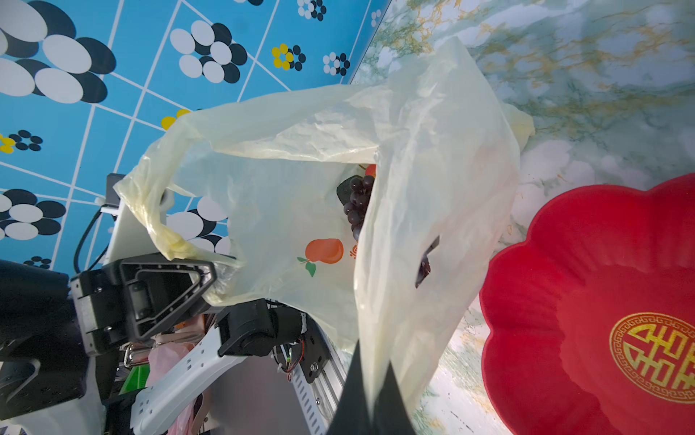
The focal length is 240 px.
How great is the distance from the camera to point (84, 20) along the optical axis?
1.182 feet

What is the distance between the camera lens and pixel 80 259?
49.8 centimetres

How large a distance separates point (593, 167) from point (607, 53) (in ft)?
0.39

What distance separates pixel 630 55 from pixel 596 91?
0.130 ft

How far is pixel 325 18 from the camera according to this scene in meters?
0.54

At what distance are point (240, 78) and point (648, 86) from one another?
0.61 metres

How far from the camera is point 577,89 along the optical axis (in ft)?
0.88

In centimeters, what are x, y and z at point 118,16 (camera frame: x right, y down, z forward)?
(-38.5, -28.1, 37.5)

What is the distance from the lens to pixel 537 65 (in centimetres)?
30.1

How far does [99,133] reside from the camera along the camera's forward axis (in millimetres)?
425

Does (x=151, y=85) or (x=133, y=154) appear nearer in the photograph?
(x=151, y=85)

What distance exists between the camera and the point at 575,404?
8.24 inches

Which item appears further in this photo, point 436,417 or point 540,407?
point 436,417

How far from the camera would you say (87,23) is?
36.2cm

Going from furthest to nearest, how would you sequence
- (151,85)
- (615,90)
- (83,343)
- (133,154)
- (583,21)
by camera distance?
(133,154), (151,85), (583,21), (615,90), (83,343)

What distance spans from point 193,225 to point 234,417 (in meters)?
0.44

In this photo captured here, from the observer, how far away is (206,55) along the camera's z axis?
453mm

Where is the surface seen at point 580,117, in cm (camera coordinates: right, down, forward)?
(23.0, -9.5, 26.2)

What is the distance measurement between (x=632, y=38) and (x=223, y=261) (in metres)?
0.46

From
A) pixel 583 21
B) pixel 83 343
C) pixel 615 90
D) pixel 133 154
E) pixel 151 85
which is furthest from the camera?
pixel 133 154

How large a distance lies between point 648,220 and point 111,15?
702mm

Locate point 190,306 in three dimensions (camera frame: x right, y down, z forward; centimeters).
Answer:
(-16.0, 8.1, 21.9)

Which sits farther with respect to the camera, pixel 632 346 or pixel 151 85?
pixel 151 85
